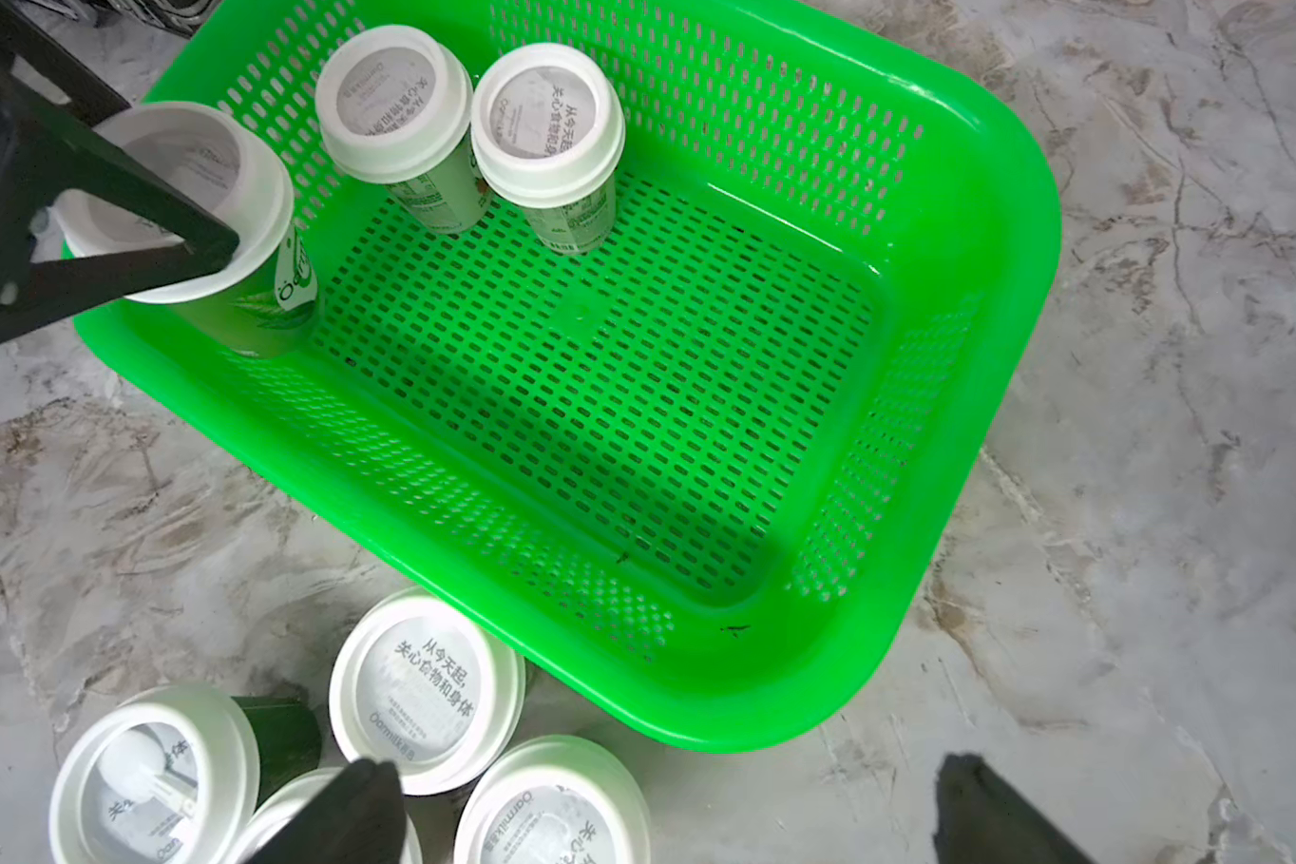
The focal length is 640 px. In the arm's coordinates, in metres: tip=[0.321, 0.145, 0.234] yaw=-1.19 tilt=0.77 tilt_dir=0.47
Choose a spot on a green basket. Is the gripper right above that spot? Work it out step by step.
Green basket: pixel (654, 442)
Where the gripper would land: (704, 708)
Gap right in the picture ≈ -0.028 m
Gap up in the picture ≈ 0.110 m
Picture right, in the arm's axes = (cos(yaw), sin(yaw)) = (cos(-1.19), sin(-1.19)) = (0.372, -0.928)
Picture up, in the arm's axes = (-sin(yaw), cos(yaw)) = (0.928, 0.372)
Move = gap right × picture right + gap up × picture up = -0.028 × (0.372, -0.928) + 0.110 × (0.928, 0.372) = (0.092, 0.067) m
Target = tip + move = (0.321, 0.145) + (0.092, 0.067) = (0.413, 0.212) m
Distance to move = √(0.092² + 0.067²) = 0.114 m
Lined up (within 0.02 m)? 0.114 ≥ 0.02, so no
